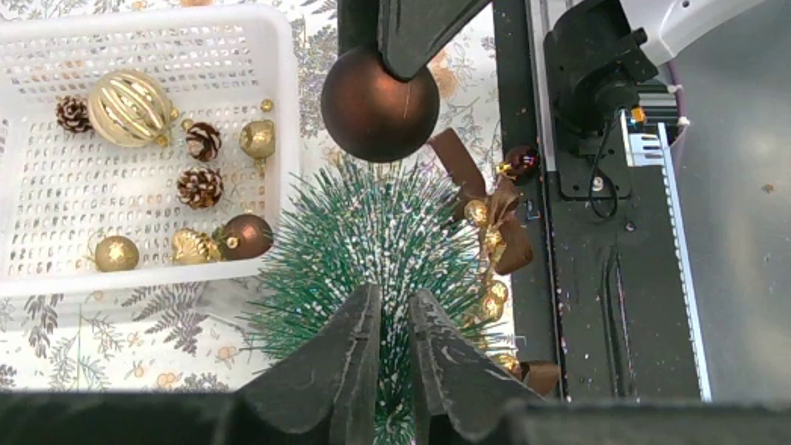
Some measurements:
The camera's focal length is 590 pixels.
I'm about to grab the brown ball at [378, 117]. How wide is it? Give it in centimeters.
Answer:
About 4.5 centimeters
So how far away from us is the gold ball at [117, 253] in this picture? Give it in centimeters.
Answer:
About 54.3 centimeters
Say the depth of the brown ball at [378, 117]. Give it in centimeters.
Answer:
About 21.9 centimeters
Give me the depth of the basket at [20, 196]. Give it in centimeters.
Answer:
About 60.3 centimeters
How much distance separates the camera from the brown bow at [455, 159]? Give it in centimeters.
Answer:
About 39.2 centimeters
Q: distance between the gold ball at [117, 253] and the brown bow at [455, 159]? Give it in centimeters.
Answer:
About 34.2 centimeters
